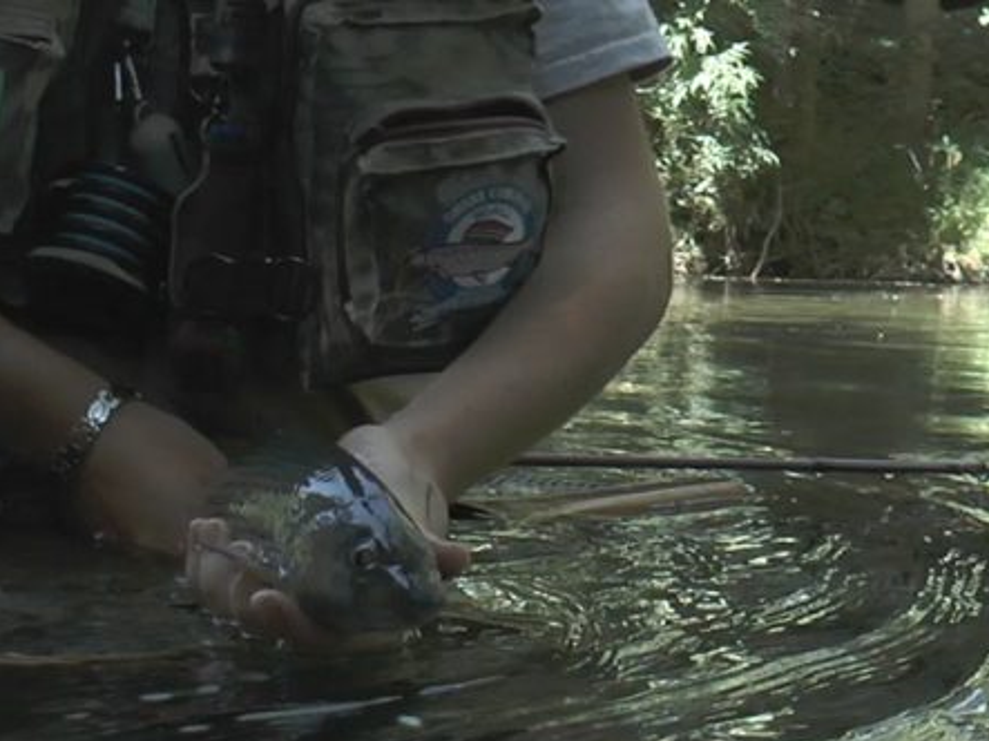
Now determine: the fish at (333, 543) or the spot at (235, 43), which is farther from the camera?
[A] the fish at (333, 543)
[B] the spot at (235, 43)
B

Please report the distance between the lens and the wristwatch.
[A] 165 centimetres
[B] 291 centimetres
A

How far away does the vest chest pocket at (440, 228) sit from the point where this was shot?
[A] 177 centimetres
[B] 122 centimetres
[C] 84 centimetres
A

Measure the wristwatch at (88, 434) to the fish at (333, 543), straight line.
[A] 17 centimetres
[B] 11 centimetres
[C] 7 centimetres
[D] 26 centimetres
D

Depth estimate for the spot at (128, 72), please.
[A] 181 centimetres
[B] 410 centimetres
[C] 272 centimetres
A

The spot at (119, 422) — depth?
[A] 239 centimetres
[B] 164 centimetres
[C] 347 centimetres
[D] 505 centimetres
B

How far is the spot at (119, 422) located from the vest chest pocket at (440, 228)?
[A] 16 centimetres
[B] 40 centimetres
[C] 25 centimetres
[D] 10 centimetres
C

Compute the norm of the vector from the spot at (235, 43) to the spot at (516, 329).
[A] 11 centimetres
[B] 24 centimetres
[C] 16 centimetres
B

